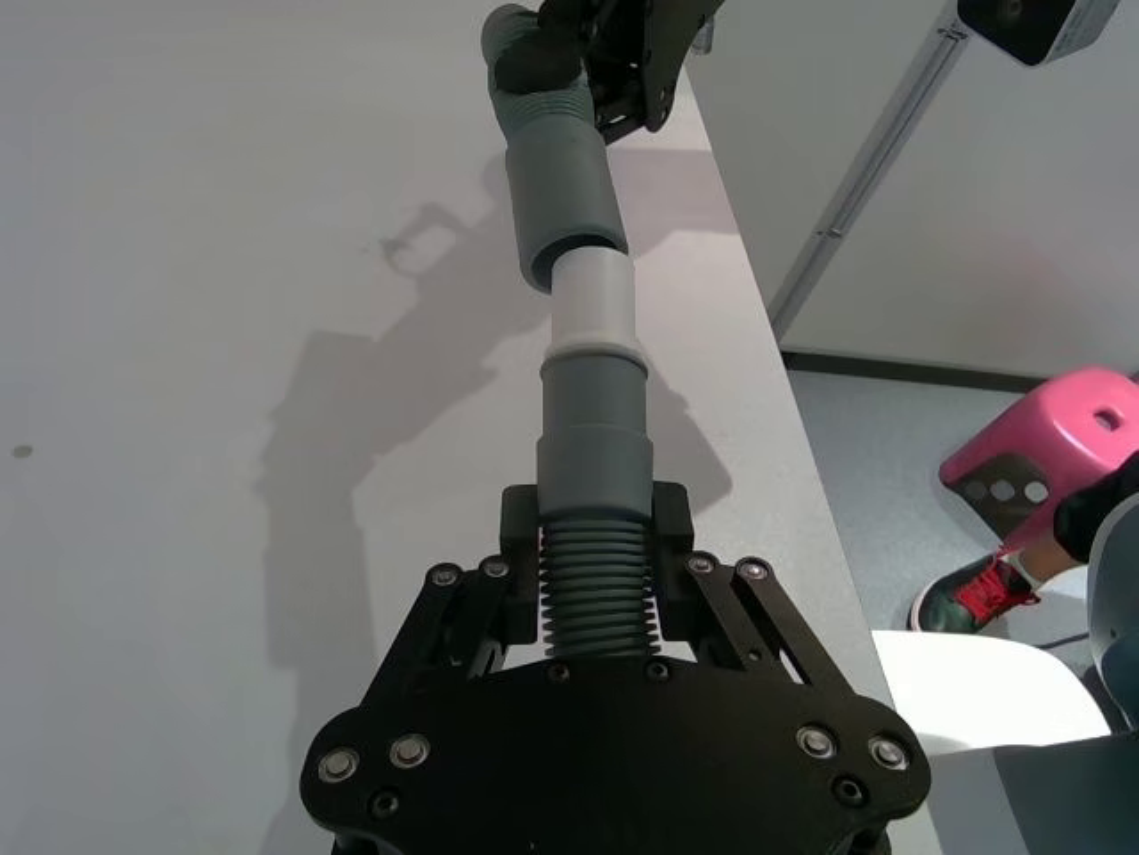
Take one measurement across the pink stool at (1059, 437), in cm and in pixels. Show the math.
Real size: about 41.7 cm
Opposite edges: (979, 513), (1126, 376)
Apparent size = sqrt((1126 - 979)^2 + (513 - 376)^2) = 201 px
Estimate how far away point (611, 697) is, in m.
0.121
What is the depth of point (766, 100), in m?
1.066
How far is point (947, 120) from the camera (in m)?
1.114
